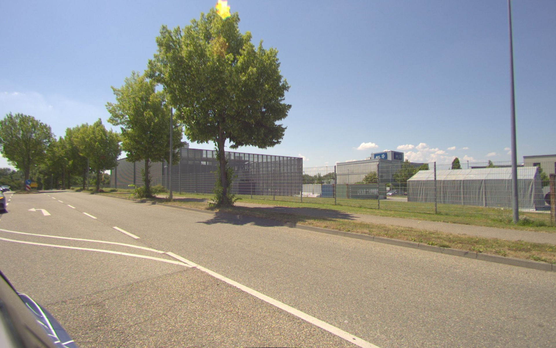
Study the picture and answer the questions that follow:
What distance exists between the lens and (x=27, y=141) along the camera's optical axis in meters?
41.0

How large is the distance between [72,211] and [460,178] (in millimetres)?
36453

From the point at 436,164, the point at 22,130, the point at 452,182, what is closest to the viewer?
the point at 436,164

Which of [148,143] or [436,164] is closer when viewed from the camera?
[436,164]

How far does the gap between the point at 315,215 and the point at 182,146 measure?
14892 mm

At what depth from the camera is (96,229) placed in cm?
911

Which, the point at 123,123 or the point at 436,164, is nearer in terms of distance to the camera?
the point at 436,164

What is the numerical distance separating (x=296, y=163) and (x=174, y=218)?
59.5 metres

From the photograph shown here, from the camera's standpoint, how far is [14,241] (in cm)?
737

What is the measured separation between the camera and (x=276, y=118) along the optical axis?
12.7 metres

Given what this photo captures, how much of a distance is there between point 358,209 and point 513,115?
674 centimetres

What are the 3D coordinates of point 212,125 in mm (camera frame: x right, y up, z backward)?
(-2917, 2235, -13856)

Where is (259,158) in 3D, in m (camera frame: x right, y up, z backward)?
(-3.04, 2.98, -62.45)

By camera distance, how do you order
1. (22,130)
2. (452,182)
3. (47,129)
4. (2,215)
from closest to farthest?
1. (2,215)
2. (452,182)
3. (22,130)
4. (47,129)

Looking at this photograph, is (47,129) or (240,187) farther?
(47,129)

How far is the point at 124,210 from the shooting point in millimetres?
14793

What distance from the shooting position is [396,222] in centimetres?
942

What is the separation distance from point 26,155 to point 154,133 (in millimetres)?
35945

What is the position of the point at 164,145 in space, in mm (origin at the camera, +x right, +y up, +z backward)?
(-7377, 1823, -19484)

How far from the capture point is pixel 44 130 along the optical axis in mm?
42501

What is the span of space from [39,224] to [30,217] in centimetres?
297

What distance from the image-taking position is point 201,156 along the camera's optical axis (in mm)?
53428

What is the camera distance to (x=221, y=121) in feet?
42.5
